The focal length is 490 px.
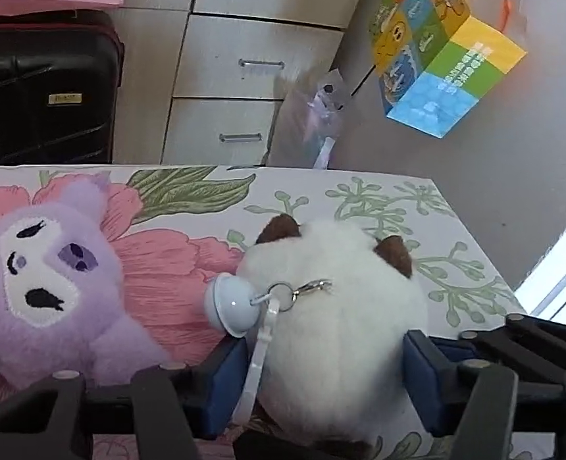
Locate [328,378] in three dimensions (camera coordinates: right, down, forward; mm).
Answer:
(13, 43, 138)

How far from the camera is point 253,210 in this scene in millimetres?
267

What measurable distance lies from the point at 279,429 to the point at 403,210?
19.7 cm

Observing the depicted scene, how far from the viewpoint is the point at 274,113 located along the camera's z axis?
1097 millimetres

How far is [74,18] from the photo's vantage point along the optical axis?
643mm

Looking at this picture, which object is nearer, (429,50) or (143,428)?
(143,428)

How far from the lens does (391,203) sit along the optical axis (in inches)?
12.39

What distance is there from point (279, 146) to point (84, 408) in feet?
3.463

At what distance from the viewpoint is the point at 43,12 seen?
629 millimetres

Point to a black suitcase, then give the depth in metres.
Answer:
(6, 87), 0.564 metres

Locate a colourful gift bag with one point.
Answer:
(440, 54)

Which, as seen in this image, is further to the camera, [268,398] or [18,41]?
[18,41]

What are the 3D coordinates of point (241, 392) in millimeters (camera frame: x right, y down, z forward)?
(-12, 45, 132)

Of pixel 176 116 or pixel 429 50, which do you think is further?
pixel 176 116

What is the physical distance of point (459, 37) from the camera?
21.81 inches

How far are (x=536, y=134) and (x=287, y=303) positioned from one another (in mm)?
561

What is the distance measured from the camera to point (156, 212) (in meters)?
0.242

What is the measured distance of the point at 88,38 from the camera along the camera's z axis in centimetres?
62.2

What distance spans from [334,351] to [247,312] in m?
0.029
